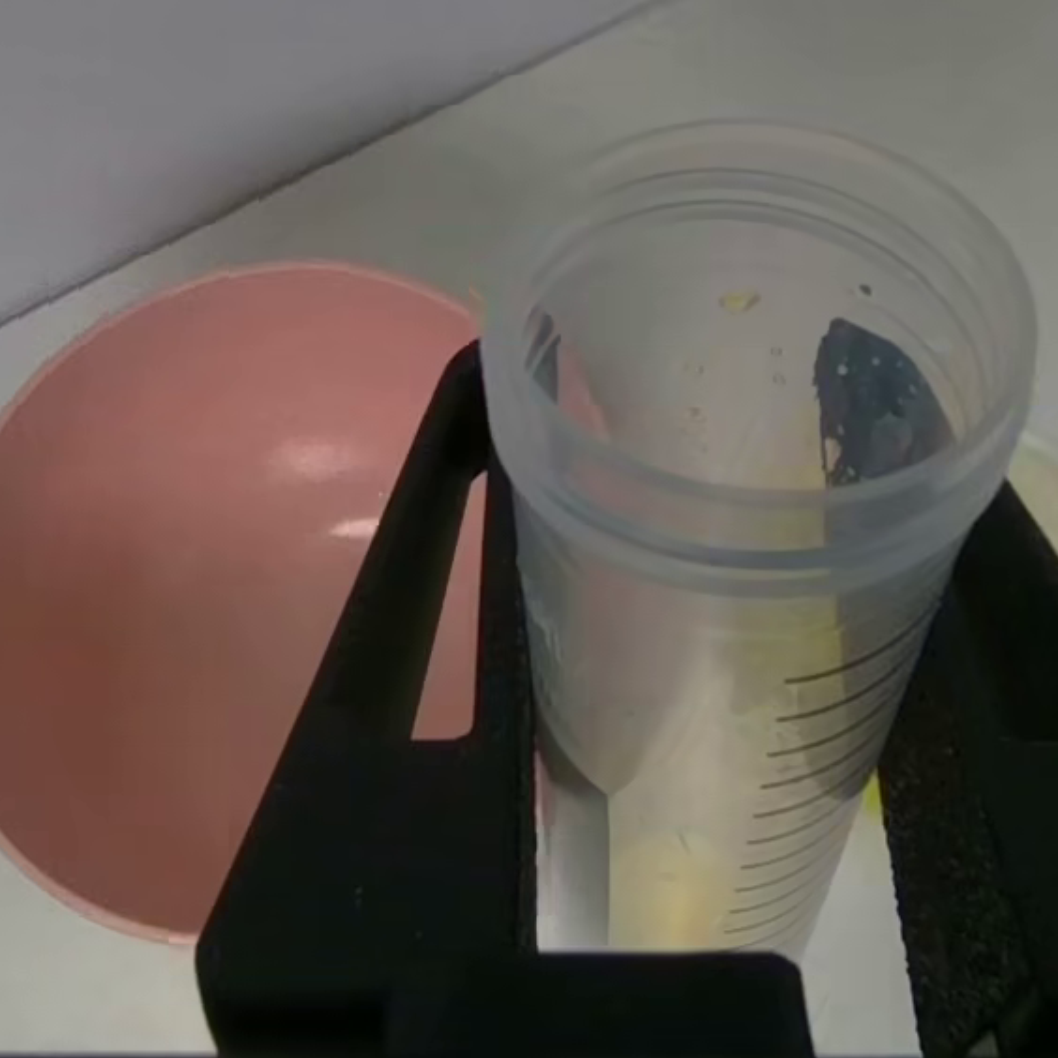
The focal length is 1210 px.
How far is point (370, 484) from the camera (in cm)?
32.4
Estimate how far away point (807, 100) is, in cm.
37.9
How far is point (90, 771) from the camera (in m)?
0.280
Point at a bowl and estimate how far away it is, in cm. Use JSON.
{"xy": [167, 501], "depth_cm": 31.5}
